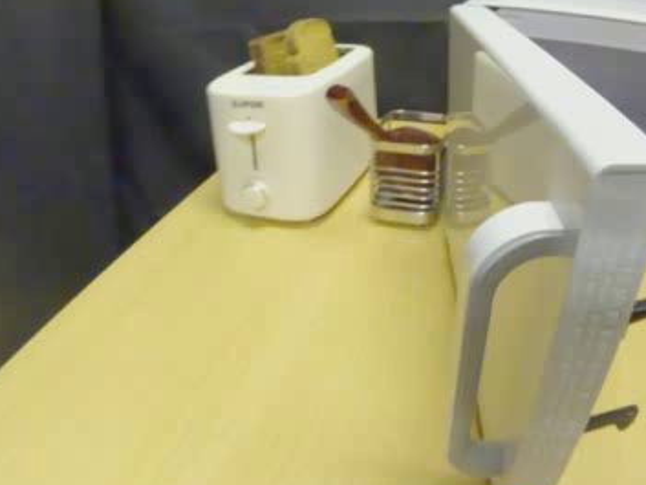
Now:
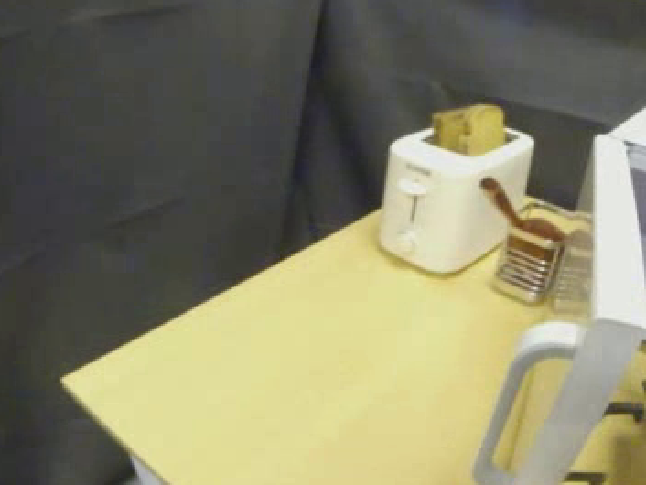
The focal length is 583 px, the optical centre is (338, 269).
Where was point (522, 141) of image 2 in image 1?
[358, 52]
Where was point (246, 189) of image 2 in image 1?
[64, 194]
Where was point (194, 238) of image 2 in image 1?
[23, 263]
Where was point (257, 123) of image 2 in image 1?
[55, 116]
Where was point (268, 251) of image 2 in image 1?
[111, 258]
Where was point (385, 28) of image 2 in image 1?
out of view
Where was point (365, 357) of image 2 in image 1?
[254, 345]
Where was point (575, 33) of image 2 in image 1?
out of view
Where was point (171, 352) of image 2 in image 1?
[14, 403]
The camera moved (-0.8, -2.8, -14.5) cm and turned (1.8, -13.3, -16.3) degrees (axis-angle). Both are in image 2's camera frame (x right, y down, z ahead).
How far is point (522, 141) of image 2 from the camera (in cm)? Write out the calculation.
Match in image 1: (358, 52)
Lens distortion: too large to triangulate
Depth ≈ 80.9 cm
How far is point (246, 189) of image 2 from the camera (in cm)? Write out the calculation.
Match in image 1: (64, 194)
Lens distortion: too large to triangulate
Depth ≈ 112.5 cm
